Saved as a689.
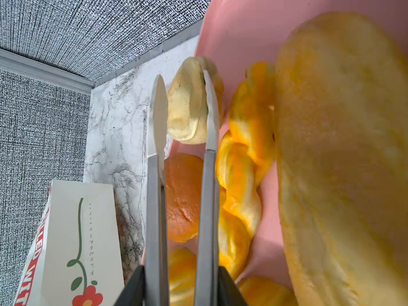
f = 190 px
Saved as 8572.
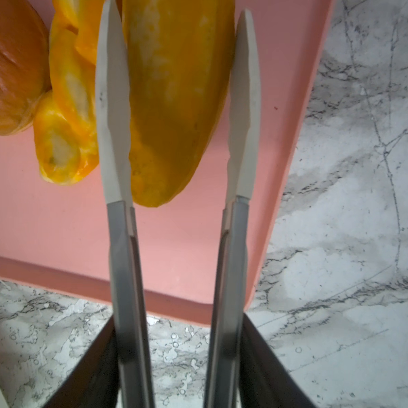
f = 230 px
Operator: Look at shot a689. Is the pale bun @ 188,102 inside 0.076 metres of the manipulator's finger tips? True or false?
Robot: false
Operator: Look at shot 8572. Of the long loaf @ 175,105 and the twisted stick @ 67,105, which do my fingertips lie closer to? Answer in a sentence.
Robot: The long loaf is nearest.
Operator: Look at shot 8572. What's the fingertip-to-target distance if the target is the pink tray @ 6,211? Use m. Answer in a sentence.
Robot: Distance is 0.176 metres.
